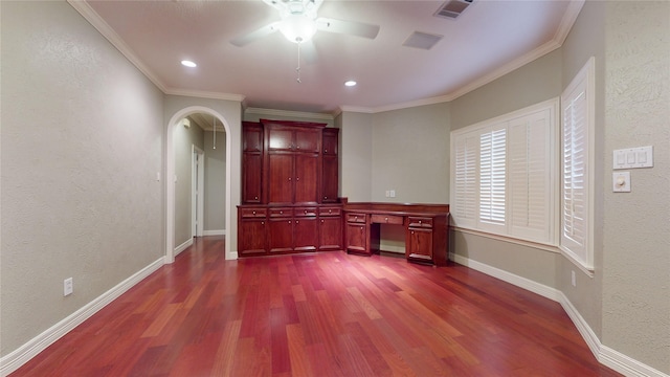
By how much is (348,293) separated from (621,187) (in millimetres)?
2365

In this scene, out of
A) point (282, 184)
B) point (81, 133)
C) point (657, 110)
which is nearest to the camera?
point (657, 110)

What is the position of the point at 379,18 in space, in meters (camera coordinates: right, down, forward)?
(0.40, -1.52, 2.26)

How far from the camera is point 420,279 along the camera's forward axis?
329cm

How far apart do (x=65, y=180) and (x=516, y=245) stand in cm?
454

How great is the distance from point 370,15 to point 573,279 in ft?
9.67

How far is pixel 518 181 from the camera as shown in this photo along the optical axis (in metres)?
3.07

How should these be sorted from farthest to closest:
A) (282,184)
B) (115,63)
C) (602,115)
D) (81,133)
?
(282,184) → (115,63) → (81,133) → (602,115)

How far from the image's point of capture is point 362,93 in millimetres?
4105

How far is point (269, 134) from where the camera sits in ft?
14.9

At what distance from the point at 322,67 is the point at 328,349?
3010mm

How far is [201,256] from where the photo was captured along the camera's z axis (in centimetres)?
441

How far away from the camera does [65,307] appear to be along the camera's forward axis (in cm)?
202

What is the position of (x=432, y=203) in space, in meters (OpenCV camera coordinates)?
(1.67, 0.26, 4.34)

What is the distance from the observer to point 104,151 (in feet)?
8.17

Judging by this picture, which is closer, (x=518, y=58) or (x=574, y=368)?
(x=574, y=368)

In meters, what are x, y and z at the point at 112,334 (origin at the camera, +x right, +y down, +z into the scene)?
(-1.75, 1.15, 2.00)

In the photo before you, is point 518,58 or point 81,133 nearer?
point 81,133

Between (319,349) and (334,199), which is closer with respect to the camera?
(319,349)

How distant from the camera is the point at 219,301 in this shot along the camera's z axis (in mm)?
2613

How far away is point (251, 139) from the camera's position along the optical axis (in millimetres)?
4551

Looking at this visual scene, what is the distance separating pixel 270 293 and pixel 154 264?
1989 mm

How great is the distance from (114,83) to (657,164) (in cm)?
442
